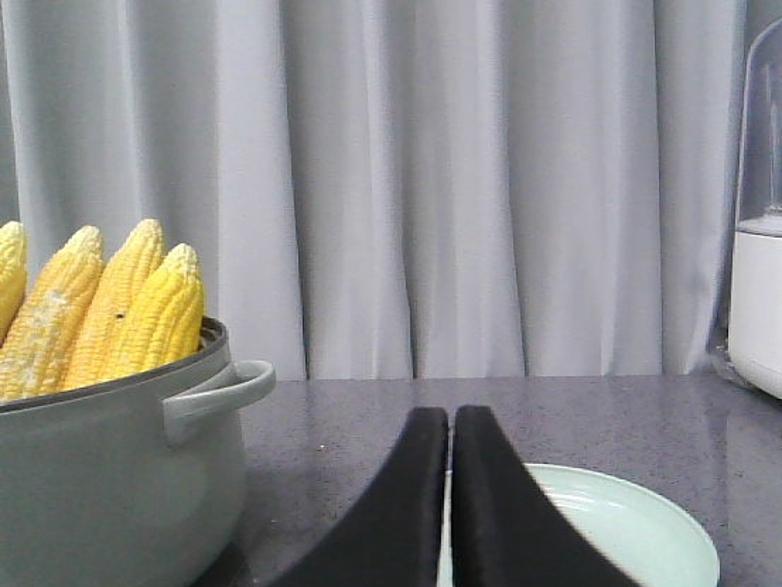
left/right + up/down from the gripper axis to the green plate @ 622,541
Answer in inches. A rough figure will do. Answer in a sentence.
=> Aligning the claw with the green plate @ 622,541 in gripper coordinates takes 4 inches right and 8 inches down.
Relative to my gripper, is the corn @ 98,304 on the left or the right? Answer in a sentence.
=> With respect to the fingers, the corn @ 98,304 is located on the left.
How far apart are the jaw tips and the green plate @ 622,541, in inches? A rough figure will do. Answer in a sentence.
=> The green plate @ 622,541 is located 13 inches from the end effector's fingertips.
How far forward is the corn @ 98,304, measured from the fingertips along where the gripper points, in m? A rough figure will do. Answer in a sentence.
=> The corn @ 98,304 lies ahead of the gripper tips, along the gripper axis, by 0.32 meters.
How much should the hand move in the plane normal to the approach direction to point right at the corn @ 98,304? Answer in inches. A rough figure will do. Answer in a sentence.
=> To center the corn @ 98,304 on the tool axis, the gripper moves 9 inches left and 4 inches down.
